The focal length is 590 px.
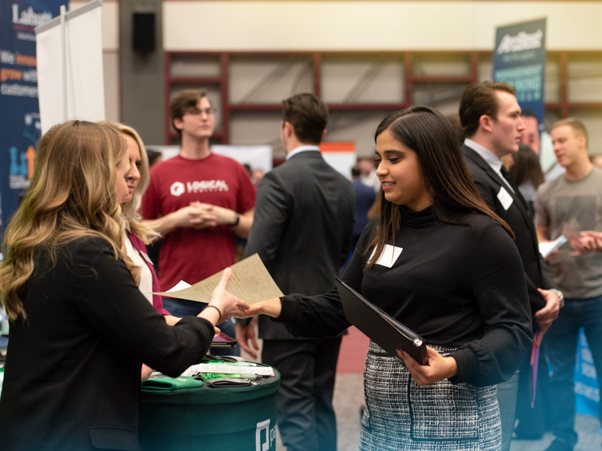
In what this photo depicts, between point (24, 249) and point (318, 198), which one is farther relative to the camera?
point (318, 198)

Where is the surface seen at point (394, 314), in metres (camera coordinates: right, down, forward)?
(0.24, 0.22, 1.50)

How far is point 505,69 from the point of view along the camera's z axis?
5.71m

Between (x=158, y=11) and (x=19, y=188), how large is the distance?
8484mm

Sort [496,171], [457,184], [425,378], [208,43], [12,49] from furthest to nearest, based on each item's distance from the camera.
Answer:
[208,43] → [12,49] → [496,171] → [457,184] → [425,378]

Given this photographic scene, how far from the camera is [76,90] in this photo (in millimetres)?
2478

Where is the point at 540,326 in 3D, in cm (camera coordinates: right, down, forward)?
(92, 39, 227)

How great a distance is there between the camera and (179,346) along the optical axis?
1.27 m

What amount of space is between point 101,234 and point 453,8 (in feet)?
37.0

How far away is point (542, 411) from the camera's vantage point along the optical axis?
3.42 m

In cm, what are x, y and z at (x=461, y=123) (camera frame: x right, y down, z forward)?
(67, -42, 247)

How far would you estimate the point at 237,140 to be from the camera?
1141 cm

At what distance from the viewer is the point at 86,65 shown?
2.43 m

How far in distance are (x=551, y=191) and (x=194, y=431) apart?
2.85 m

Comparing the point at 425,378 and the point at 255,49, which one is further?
the point at 255,49

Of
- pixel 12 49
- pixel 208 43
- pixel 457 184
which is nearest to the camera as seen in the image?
pixel 457 184

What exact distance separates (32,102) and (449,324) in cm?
306

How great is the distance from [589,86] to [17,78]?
10817 millimetres

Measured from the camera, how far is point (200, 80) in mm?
11252

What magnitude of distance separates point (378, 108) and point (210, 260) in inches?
358

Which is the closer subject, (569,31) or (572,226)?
(572,226)

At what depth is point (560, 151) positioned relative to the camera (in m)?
3.48

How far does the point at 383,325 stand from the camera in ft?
3.90
